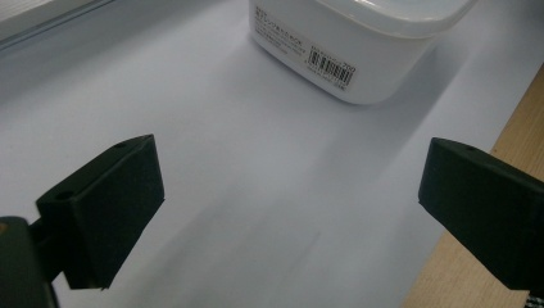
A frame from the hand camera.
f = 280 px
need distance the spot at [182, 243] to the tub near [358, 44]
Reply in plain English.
My estimate is 0.122m.
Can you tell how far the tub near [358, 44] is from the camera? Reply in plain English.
Estimated at 0.130m.
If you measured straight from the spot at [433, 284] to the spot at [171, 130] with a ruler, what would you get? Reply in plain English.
Looks like 0.149m.
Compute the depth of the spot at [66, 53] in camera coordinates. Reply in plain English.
I'd say 0.170m.
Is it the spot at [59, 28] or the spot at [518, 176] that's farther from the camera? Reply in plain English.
The spot at [59, 28] is the more distant one.
